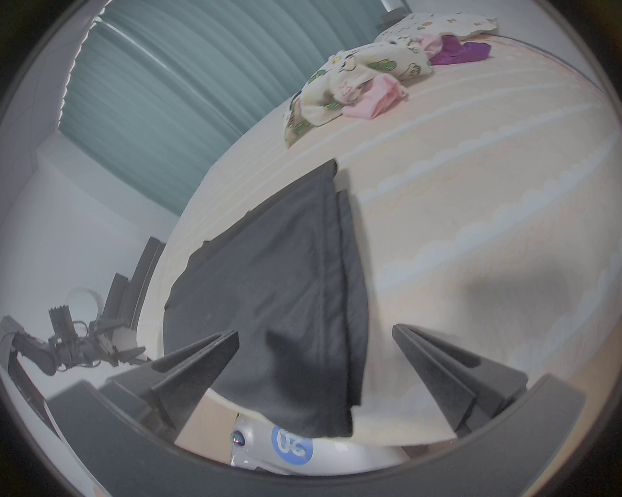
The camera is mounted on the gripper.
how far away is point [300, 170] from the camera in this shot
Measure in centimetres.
23.0 centimetres.

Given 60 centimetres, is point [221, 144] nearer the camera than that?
No.

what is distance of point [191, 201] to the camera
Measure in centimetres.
91.1 centimetres.

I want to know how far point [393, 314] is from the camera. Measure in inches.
3.5 inches.

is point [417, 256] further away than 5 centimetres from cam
Yes.

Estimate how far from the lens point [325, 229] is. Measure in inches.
5.3 inches.

